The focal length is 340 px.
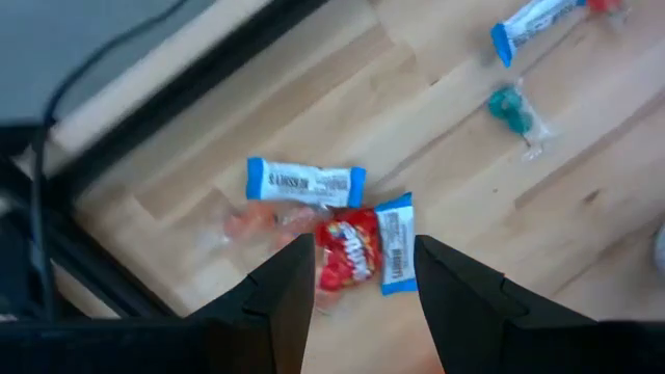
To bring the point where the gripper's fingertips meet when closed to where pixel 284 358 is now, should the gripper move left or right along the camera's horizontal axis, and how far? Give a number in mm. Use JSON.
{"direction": "left", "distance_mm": 20}

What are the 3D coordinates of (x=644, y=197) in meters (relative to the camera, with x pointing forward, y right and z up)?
(0.327, 0.304, -0.007)

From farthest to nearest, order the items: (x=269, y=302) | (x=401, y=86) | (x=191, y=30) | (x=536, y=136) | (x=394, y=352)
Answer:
(x=394, y=352), (x=536, y=136), (x=401, y=86), (x=191, y=30), (x=269, y=302)

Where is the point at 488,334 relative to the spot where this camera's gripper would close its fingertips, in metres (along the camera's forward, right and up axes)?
(-0.045, 0.019, -0.009)

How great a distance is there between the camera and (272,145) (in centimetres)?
26.5

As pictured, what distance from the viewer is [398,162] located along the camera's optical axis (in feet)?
0.928

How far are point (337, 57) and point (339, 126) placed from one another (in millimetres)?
51

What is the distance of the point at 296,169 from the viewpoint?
0.855 ft

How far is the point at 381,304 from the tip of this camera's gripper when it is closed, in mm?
228

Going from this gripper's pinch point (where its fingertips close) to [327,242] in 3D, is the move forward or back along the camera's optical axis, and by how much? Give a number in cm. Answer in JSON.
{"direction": "forward", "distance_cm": 16.0}

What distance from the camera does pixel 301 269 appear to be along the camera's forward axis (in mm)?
80

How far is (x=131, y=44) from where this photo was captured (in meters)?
0.236

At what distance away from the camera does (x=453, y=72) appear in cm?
27.0

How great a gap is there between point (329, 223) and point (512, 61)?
0.656 ft

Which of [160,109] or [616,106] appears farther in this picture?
[616,106]

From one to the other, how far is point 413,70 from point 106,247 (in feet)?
0.925

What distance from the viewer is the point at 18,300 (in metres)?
0.243

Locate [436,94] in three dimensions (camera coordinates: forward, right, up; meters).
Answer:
(0.273, 0.082, 0.078)

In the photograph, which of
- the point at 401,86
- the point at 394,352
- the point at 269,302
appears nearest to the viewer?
the point at 269,302

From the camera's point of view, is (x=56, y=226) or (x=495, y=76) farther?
(x=495, y=76)

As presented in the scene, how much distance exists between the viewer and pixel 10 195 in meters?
0.218

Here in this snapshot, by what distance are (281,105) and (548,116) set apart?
0.230 meters

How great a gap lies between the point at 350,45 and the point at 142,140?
171 millimetres

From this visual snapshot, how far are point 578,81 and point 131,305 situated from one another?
413 mm

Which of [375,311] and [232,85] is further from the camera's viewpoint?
[375,311]

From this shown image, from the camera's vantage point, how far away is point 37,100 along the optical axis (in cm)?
23.9

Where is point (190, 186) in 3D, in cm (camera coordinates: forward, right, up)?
(26.4, -11.4, 0.3)
